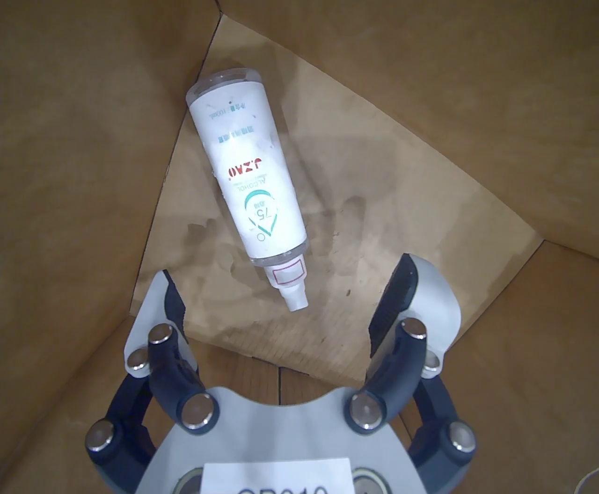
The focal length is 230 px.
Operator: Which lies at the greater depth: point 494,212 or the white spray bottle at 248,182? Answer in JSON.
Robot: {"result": "point 494,212"}
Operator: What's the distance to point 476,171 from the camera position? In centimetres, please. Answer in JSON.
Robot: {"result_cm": 14.5}
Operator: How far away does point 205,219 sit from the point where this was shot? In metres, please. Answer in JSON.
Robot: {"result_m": 0.160}
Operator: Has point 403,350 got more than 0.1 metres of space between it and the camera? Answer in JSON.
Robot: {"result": false}
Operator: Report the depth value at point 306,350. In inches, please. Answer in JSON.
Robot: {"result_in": 8.1}
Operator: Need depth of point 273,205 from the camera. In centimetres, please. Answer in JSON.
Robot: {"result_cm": 11.7}
